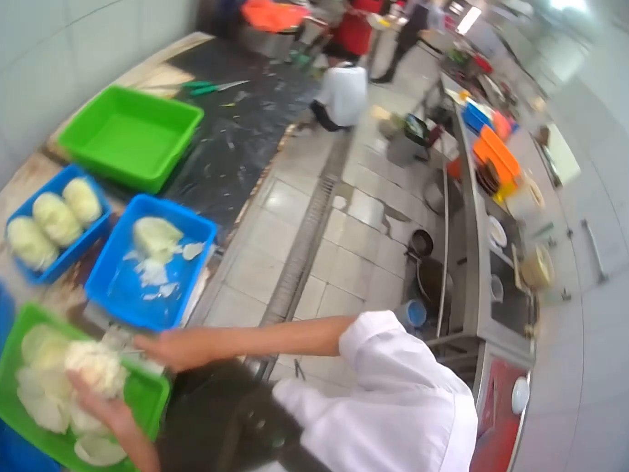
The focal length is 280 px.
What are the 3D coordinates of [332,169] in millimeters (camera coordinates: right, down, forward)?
(166, -582, 2420)

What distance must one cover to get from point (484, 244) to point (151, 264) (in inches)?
60.20

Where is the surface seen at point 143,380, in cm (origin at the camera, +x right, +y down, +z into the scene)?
(-39.7, 35.3, 51.5)

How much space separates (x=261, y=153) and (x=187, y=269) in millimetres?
505

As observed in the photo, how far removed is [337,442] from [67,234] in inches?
28.30

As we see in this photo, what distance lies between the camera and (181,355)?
38.2 cm

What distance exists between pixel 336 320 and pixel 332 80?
1.917 meters

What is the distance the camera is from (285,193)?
2.086 metres

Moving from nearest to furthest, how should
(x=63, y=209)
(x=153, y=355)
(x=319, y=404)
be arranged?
(x=319, y=404)
(x=153, y=355)
(x=63, y=209)

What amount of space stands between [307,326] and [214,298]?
1.223m

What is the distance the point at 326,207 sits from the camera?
7.165 ft

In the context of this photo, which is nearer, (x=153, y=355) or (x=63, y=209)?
(x=153, y=355)

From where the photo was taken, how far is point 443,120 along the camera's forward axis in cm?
249.7

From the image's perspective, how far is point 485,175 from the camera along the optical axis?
1.581 meters

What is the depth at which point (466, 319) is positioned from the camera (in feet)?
3.810

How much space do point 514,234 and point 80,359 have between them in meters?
2.249

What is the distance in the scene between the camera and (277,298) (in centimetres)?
172.1

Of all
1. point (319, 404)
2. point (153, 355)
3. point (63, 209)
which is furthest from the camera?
point (63, 209)

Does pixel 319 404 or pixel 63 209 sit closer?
pixel 319 404

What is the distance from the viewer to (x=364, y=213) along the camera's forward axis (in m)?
2.271

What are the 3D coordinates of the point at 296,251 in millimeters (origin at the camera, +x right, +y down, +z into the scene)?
(-122, 105, 1926)

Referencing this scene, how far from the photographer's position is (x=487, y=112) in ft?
6.338

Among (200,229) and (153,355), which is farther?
(200,229)
